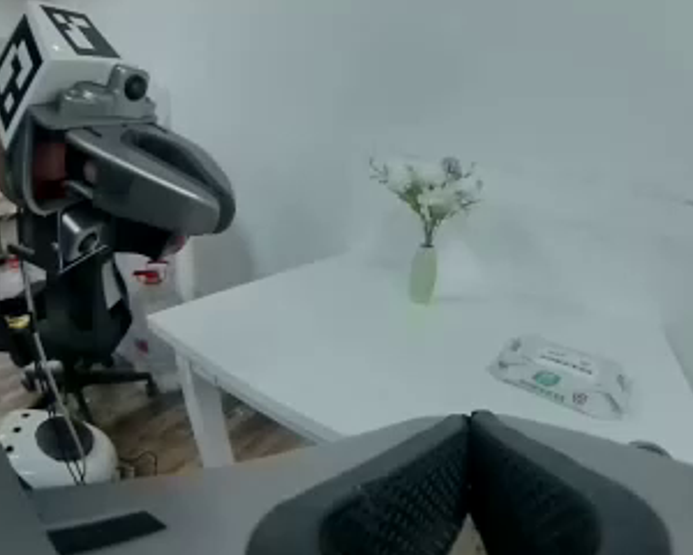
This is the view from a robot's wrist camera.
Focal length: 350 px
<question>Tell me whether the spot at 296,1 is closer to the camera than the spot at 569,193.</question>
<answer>no</answer>
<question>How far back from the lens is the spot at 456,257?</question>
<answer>93.4 centimetres</answer>
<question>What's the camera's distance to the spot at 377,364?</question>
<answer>57.9 centimetres</answer>
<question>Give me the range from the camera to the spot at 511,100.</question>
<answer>72.5 centimetres</answer>
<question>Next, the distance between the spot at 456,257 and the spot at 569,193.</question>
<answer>35.7 centimetres</answer>
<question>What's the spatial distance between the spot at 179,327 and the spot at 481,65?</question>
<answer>90.1 centimetres</answer>
